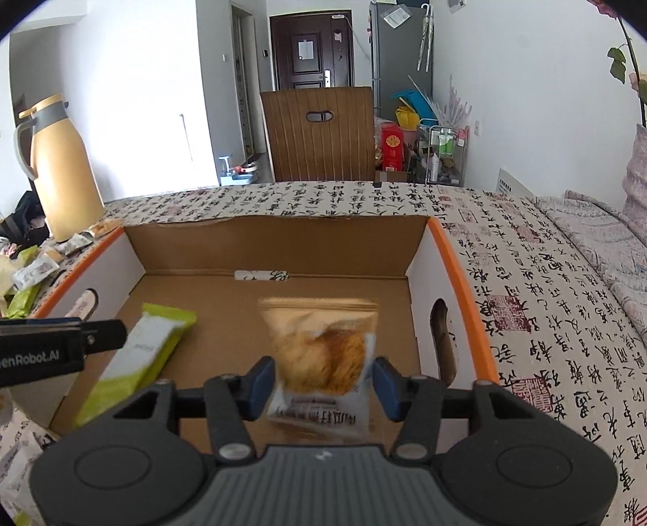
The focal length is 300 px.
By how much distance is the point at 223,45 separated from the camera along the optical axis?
2.106 m

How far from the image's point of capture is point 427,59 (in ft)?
6.581

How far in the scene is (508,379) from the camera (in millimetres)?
192

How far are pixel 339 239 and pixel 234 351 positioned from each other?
133 millimetres

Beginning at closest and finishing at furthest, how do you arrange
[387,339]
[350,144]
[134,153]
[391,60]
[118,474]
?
1. [118,474]
2. [387,339]
3. [350,144]
4. [391,60]
5. [134,153]

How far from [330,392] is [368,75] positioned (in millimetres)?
4663

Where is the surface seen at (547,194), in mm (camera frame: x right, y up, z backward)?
(804, 354, -826)

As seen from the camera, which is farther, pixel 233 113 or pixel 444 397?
pixel 233 113

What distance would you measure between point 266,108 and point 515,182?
3.414 feet

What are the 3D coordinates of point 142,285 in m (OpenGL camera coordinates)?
(-0.211, 0.008, -0.302)

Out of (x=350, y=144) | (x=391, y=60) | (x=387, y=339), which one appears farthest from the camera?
(x=391, y=60)

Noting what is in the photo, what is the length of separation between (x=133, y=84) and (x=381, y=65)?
7.578 feet

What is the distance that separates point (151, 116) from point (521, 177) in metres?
2.899

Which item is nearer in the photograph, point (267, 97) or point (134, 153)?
point (267, 97)

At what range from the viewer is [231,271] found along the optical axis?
30.4 centimetres

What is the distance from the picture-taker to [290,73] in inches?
140.71

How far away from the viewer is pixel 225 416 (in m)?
0.068

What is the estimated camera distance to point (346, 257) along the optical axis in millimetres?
279

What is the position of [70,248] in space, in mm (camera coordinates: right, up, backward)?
(-453, 78, -387)

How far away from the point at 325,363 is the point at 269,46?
4833 mm

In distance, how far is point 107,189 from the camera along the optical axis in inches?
101.84

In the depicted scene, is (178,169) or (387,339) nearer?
(387,339)

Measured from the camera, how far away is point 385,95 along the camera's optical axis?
2.306 meters
